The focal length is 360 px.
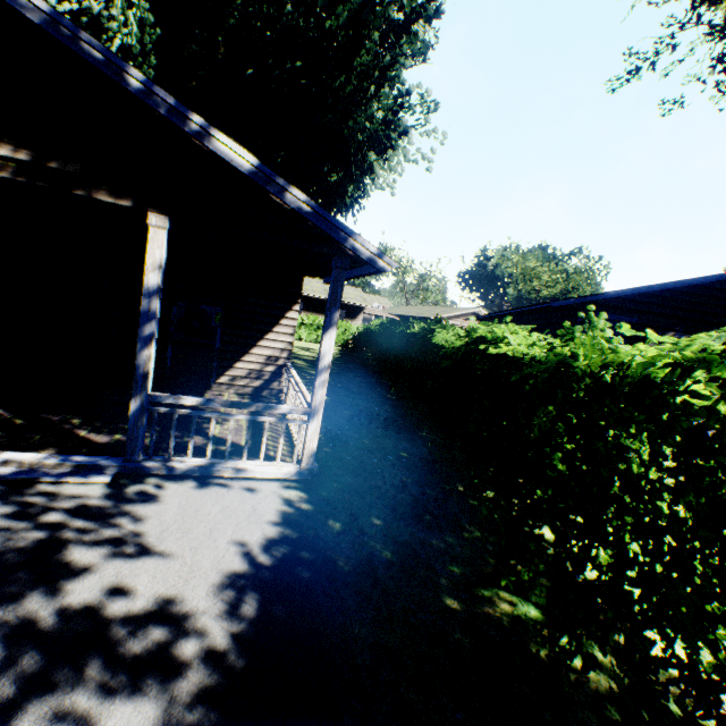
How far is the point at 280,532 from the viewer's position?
14.7 ft

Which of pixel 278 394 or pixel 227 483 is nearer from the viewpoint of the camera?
pixel 227 483

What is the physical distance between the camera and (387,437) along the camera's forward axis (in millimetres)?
9023

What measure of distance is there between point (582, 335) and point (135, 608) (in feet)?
15.9

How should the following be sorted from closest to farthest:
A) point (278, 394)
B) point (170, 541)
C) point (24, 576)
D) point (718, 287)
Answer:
point (24, 576) < point (170, 541) < point (278, 394) < point (718, 287)

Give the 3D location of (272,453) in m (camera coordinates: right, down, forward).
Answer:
(-1.62, 1.62, 6.53)

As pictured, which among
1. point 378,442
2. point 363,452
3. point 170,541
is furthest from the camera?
point 378,442

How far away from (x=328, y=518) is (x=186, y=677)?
97.7 inches

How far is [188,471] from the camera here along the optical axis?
527cm

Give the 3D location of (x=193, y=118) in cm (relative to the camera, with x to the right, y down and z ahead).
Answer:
(-195, -280, 416)

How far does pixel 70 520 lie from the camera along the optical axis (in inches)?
158

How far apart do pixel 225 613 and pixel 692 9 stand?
24.8 metres

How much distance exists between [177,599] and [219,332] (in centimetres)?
755

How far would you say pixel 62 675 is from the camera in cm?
248

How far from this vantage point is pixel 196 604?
10.6 feet

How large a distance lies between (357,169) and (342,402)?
12548mm

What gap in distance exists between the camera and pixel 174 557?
147 inches

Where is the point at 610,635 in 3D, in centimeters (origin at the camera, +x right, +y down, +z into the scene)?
(153, 168, 223)

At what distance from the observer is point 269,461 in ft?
20.3

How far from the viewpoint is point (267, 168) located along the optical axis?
4.47 meters

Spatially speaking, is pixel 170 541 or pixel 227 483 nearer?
pixel 170 541

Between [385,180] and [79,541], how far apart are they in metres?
25.4
